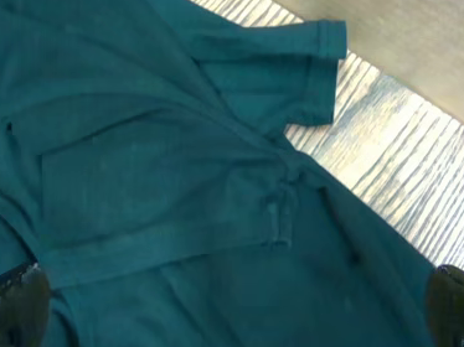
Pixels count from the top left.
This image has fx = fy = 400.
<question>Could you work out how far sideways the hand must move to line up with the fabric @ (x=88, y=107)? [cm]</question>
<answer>About 9.5 centimetres left.</answer>
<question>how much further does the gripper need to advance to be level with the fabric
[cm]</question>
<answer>The fabric: 17.0 centimetres.</answer>
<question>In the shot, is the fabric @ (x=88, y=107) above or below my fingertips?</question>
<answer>In the shot, the fabric @ (x=88, y=107) is above the fingertips.</answer>
